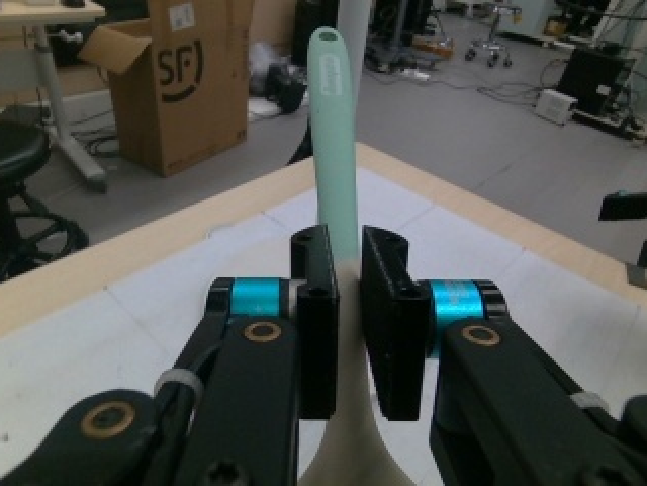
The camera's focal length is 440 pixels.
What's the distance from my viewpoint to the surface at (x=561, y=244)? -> 586 mm.
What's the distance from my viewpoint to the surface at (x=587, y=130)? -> 2706 mm.
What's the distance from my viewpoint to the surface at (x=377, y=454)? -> 90 mm.
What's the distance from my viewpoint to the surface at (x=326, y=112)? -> 143 mm.
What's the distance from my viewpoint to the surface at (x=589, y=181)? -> 2158 mm.
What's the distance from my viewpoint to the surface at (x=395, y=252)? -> 95 mm.
